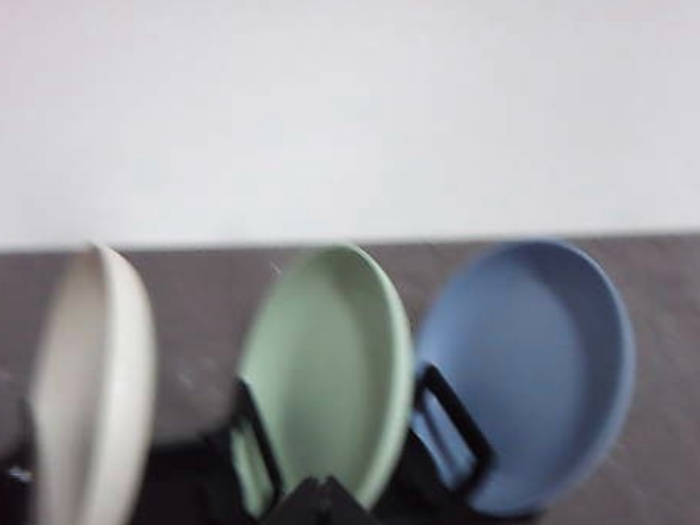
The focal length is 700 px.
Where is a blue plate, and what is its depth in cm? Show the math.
Pixel: (526, 333)
Endpoints: (489, 252), (575, 481)
Size in pixels = √((575 - 489)² + (481 - 252)²) = 245 px
Physical size ≈ 18.0 cm
Distance from the camera = focal length · physical size / size in pixels = 700 · 18.0 / 245 = 51.4 cm
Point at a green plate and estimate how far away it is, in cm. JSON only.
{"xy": [326, 372], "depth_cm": 47.4}
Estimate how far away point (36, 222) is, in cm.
69.8
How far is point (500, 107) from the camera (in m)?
0.792
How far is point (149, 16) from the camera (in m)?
0.616
